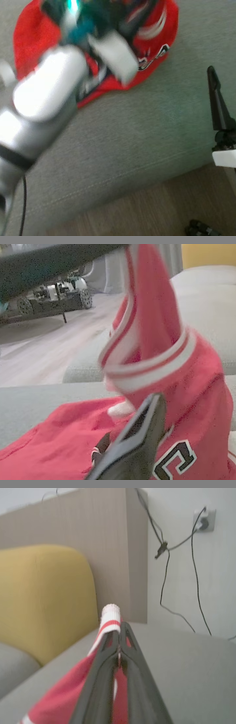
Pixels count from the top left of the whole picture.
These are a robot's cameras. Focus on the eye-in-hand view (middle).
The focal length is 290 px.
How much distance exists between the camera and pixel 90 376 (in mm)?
740

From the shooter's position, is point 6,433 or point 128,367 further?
point 6,433

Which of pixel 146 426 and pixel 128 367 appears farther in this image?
pixel 128 367

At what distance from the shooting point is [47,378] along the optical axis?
165.8cm

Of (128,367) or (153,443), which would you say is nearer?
(153,443)

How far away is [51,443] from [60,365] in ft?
4.812

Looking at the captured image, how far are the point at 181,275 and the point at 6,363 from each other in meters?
1.282

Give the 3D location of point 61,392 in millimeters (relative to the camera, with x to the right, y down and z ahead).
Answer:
(-88, 51, 541)

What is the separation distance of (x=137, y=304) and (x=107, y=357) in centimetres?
4.1

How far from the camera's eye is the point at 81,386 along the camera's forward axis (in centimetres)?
54.8

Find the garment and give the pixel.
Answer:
(177, 388)

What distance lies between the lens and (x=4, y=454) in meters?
0.372

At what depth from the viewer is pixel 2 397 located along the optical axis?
57.4 centimetres

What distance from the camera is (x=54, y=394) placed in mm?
542

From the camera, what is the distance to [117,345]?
0.657 feet

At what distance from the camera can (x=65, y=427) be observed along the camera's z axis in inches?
15.78

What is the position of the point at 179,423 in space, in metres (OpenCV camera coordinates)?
(0.043, 0.046, 0.213)

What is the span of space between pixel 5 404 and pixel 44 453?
0.687 feet
